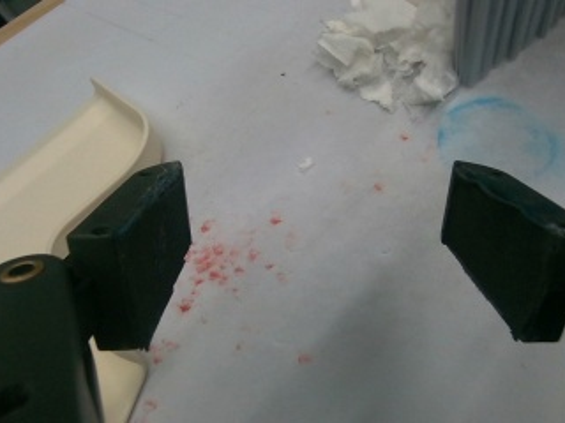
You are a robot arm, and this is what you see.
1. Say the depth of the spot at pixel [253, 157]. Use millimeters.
It's 188 mm away.
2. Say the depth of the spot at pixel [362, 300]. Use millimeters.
It's 137 mm away.
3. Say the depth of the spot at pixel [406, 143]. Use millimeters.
It's 168 mm away.
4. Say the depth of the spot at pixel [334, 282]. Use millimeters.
It's 143 mm away.
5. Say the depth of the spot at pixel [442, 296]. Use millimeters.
It's 130 mm away.
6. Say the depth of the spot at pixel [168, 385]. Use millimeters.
It's 139 mm away.
